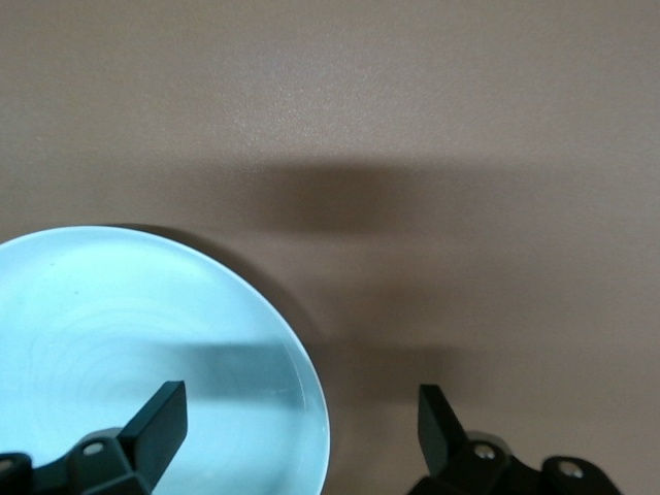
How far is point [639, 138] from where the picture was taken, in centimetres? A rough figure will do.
Roughly 16 cm

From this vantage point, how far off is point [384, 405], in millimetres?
Roughly 187 mm

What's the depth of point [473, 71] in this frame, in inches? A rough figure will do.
Roughly 6 in

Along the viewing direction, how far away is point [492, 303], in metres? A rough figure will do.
Roughly 0.17 m

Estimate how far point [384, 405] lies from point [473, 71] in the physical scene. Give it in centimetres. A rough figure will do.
Roughly 15 cm

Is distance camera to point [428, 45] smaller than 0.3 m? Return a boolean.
True

